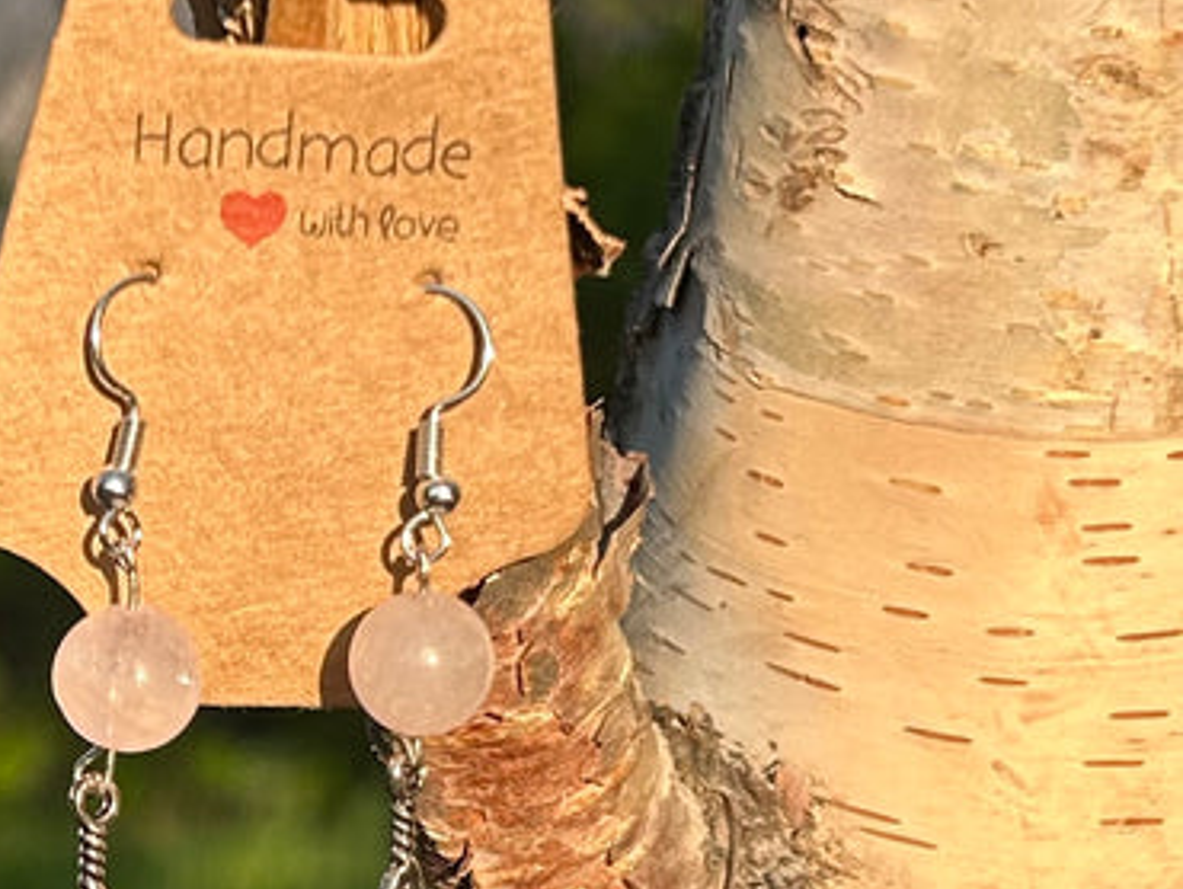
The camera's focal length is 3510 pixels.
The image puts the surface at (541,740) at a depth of 21cm.
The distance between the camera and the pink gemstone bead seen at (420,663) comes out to 20cm.
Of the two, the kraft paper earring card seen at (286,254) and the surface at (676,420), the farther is the surface at (676,420).
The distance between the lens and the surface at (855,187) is 21cm.
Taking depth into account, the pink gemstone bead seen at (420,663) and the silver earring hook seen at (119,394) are 2cm apart.
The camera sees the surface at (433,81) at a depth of 20cm.
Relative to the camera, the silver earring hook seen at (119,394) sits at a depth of 20cm.
